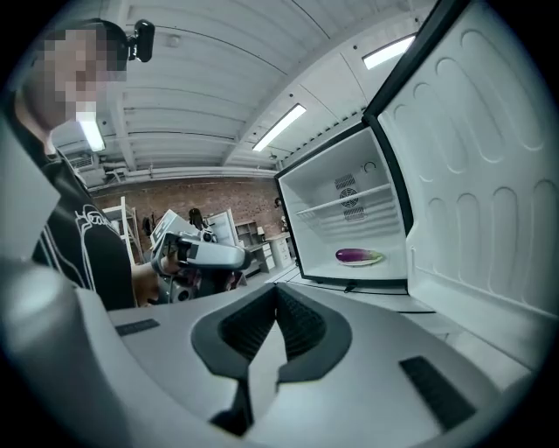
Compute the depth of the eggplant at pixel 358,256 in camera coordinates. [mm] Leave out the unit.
436
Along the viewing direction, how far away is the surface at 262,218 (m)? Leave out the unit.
3.688
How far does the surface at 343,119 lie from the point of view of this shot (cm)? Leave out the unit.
245.2
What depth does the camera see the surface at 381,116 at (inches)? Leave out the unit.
7.5
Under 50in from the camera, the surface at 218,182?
no
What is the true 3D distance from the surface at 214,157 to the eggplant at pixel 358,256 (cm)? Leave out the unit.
333.9
